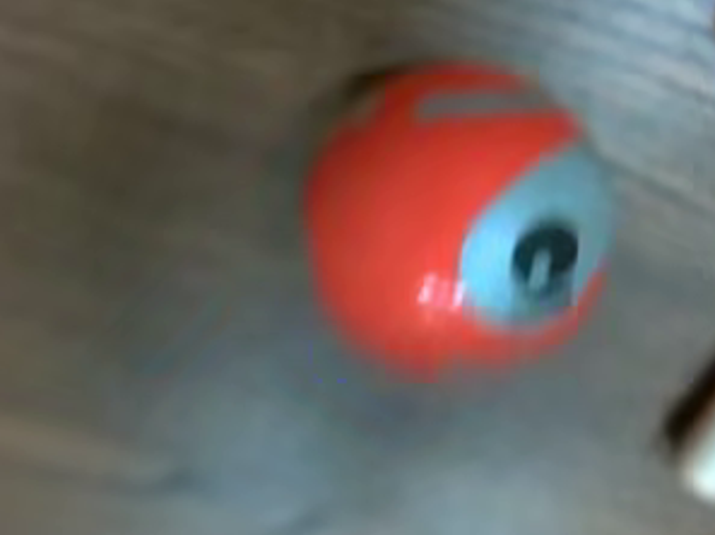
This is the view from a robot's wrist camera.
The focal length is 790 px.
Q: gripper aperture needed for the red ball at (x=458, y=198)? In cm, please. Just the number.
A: 5.1
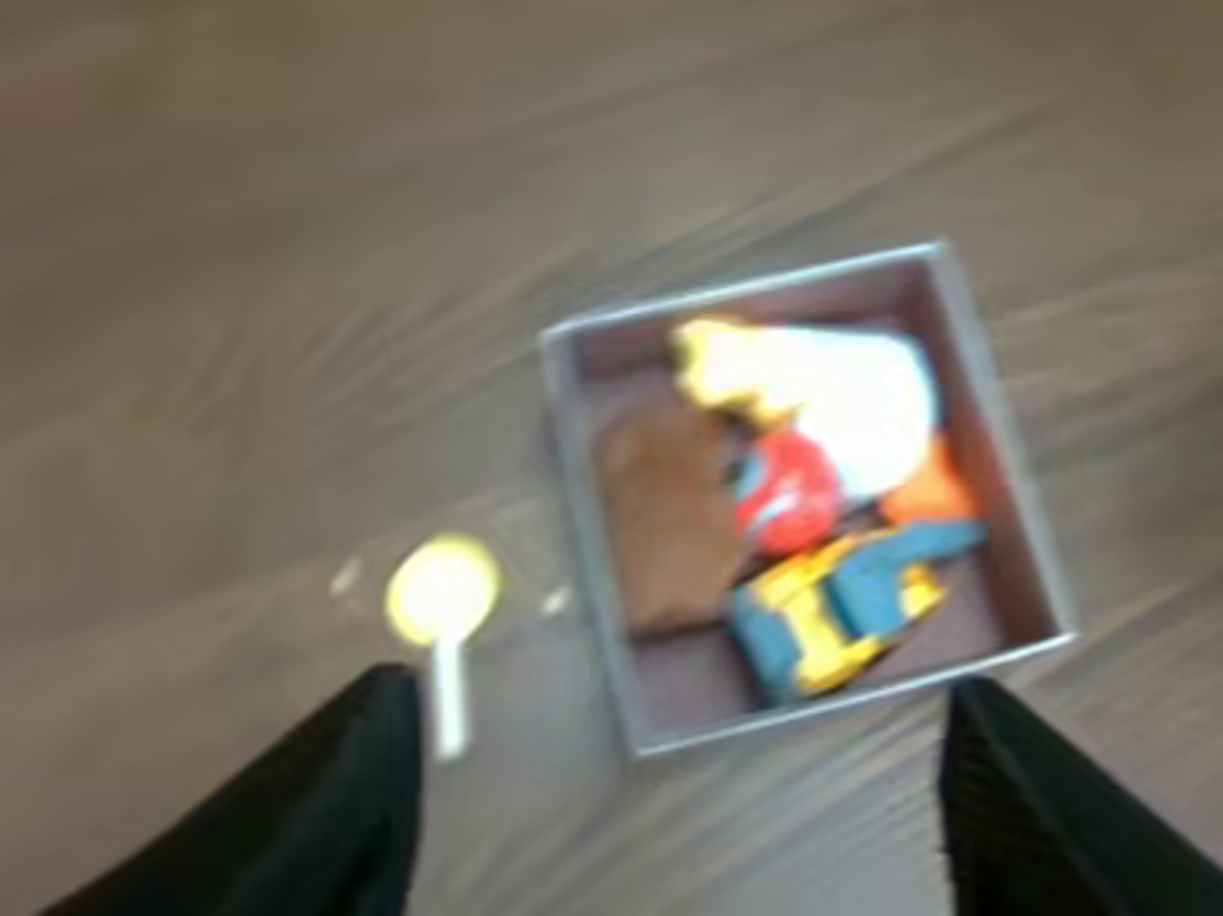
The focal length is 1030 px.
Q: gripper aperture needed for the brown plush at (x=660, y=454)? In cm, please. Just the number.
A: 5.6
